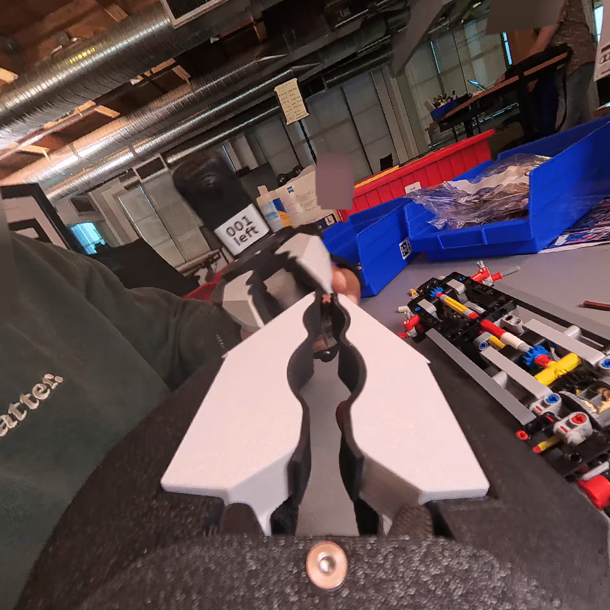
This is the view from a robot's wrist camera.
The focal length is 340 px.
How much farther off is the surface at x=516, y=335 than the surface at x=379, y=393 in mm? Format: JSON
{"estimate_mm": 149}
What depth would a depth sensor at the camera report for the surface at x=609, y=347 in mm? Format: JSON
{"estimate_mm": 163}
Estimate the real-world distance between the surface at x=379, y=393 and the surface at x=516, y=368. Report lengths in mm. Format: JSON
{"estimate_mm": 151}
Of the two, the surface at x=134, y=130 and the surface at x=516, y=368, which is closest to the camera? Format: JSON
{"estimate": "surface at x=516, y=368"}
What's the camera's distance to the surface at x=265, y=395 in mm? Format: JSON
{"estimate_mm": 83}
